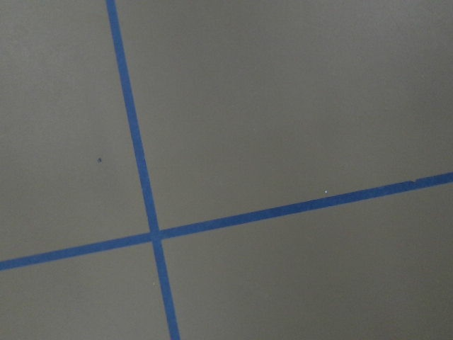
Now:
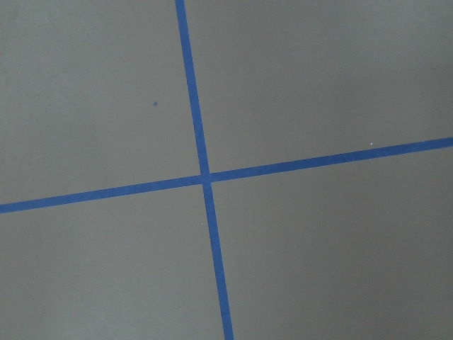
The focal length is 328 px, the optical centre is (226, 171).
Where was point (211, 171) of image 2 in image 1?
[160, 228]
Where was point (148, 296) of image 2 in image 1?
out of view
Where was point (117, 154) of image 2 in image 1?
[62, 214]
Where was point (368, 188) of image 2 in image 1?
[325, 239]
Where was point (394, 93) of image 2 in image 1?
[346, 138]
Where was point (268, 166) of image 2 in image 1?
[220, 220]
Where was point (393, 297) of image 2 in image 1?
out of view
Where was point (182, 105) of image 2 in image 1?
[127, 160]
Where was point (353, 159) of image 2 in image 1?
[308, 208]
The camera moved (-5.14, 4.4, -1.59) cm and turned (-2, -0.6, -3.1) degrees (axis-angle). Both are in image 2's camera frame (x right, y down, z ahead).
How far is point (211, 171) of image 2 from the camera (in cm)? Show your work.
Match in image 1: (160, 228)
Lens distortion: small
With the camera's turn undone = (160, 228) rotated by (2, 0.6, 3.1) degrees = (161, 213)
Disparity in x = 161 − 211 = -50 px
Pixels from centre = 161 − 226 = -65 px
Depth = (focal length × move right − pixels from centre × move ahead) / disparity = (328 × (-5.14) − (-65) × (-1.59)) / (-50) = (-1685.92 − 103.35) / (-50) = -1789.27 / (-50) = 35.8 cm
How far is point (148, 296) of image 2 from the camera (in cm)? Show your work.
Match in image 1: out of view, so can't triangulate
Depth ≈ 37.0 cm
